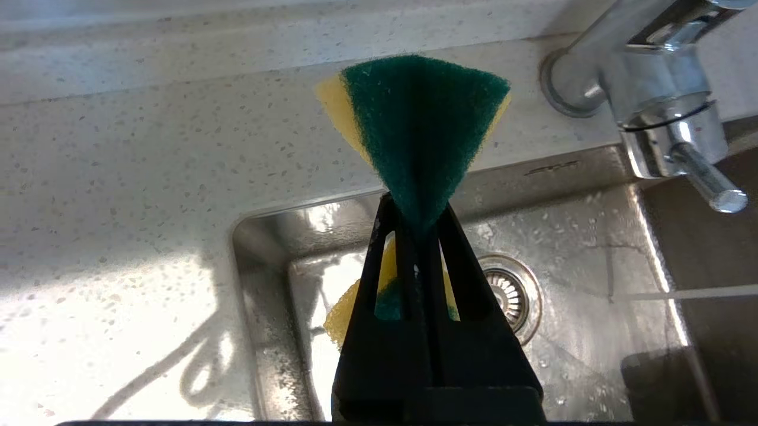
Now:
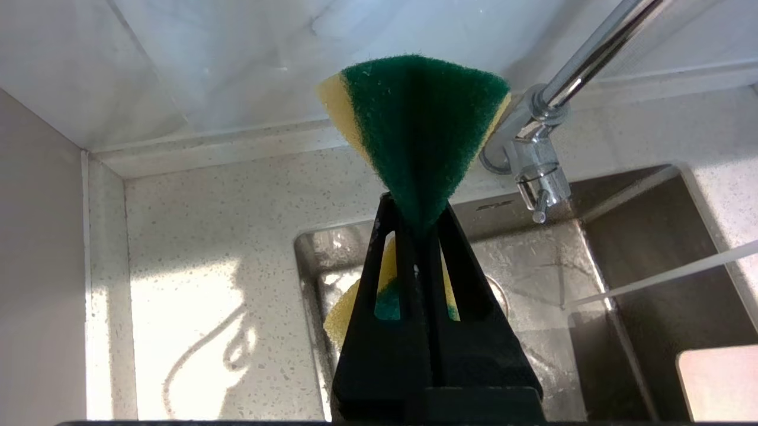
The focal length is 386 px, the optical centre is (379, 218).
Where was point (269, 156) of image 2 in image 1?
[183, 80]
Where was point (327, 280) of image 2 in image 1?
[300, 268]
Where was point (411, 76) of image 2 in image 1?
on the gripper
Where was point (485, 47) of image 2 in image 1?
out of view
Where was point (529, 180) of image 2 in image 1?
[651, 126]
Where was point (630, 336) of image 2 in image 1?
[700, 338]
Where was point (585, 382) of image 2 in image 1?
[638, 396]
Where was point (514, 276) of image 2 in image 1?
[551, 259]
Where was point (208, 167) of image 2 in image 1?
[69, 98]
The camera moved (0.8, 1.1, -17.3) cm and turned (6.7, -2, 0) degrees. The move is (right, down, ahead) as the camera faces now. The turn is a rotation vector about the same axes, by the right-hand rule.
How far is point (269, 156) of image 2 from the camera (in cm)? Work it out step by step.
Same point in image 1: (183, 80)
Lens distortion: small
With the camera's turn undone = (183, 80) rotated by (-6.7, 2, 0) degrees = (206, 131)
Disparity in x = 206 − 269 = -63 px
Pixels from centre = 206 − 379 = -173 px
Depth = (focal length × move right − pixels from centre × move ahead) ÷ disparity = (386 × 0.8 − (-173) × (-17.3)) ÷ (-63) = (308.8 − 2992.9) ÷ (-63) = -2684.1 ÷ (-63) = 42.6 cm
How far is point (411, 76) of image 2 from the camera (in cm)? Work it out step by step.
Same point in image 1: it moves with the camera, so can't triangulate
Estimated depth ≈ 8.6 cm
